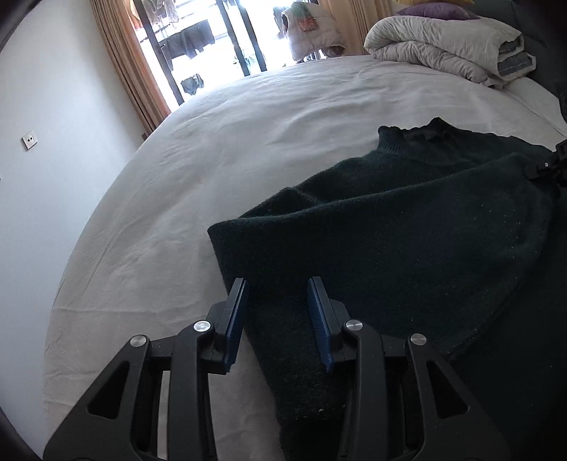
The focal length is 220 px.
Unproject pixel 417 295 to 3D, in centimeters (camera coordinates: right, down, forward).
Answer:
(8.5, 4.2, 11.1)

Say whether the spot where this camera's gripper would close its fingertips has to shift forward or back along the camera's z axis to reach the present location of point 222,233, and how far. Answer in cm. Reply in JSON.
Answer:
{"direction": "forward", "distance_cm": 3.1}

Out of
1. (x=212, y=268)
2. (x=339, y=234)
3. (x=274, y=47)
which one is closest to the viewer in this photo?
(x=339, y=234)

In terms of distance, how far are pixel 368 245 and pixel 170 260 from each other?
0.601 ft

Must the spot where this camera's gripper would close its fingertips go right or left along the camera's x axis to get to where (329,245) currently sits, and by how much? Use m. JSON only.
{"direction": "right", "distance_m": 0.033}

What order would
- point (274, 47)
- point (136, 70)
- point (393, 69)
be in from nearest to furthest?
point (393, 69)
point (136, 70)
point (274, 47)

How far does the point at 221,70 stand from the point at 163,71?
666mm

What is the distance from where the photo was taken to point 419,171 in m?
0.190

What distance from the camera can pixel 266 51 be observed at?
176.7cm

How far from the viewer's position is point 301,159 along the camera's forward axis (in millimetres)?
263

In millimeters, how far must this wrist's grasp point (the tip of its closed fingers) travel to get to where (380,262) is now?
68

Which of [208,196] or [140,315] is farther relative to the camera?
[208,196]

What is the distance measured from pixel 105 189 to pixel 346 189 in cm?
160.4

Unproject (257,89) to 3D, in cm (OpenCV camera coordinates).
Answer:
(-8.6, -49.6, 66.6)

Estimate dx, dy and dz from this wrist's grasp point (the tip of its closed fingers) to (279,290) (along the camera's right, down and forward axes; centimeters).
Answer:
(-0.1, 0.6, 0.6)

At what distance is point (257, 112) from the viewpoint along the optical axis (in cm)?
44.9

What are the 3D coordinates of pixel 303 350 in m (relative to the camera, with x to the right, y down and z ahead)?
(0.012, 0.068, 0.107)

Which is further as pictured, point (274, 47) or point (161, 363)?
point (274, 47)

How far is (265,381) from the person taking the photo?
0.115 meters

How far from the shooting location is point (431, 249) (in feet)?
0.425

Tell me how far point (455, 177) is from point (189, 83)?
2686 mm

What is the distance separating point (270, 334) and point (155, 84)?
2386 mm

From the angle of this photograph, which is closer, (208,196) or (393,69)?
(208,196)

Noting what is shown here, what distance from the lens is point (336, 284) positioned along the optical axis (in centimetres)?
13.3

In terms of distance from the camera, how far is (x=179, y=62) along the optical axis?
5.623 ft

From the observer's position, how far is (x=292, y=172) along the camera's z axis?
0.818 ft

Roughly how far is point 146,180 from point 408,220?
422mm
